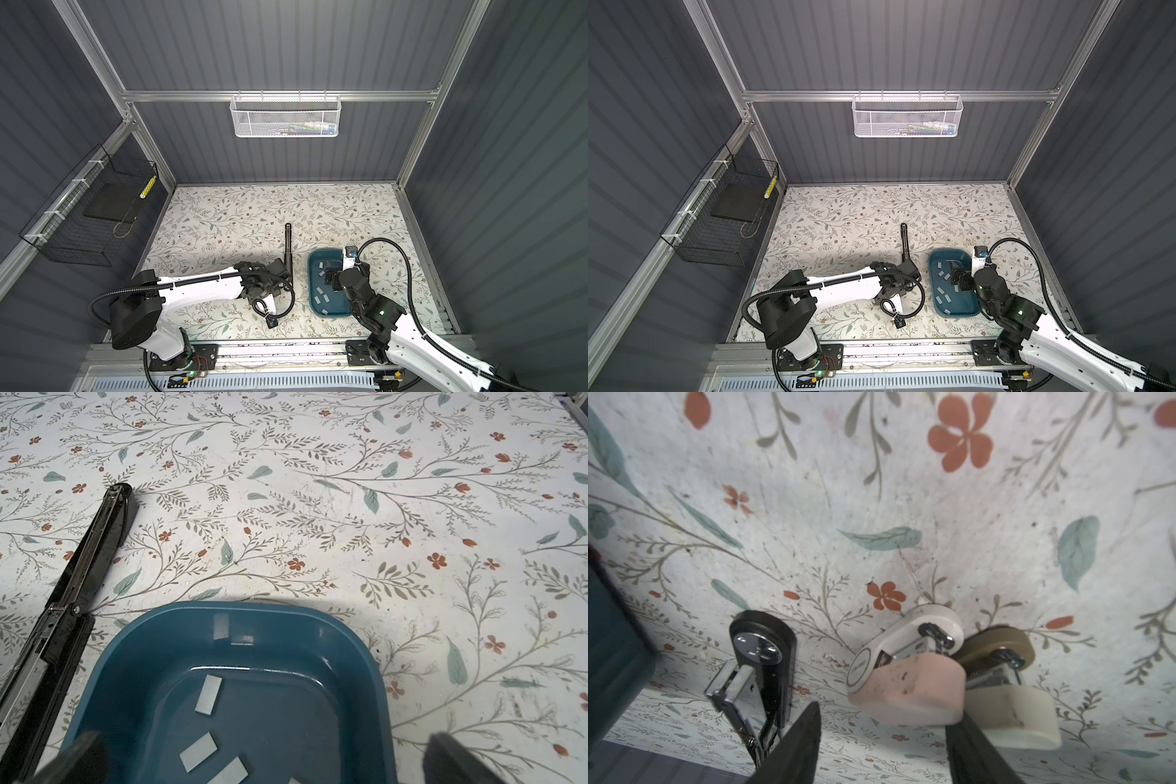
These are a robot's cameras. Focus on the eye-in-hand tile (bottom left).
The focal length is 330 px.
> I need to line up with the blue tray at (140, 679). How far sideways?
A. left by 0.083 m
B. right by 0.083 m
A.
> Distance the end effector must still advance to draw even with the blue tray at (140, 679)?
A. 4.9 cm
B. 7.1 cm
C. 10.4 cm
C.
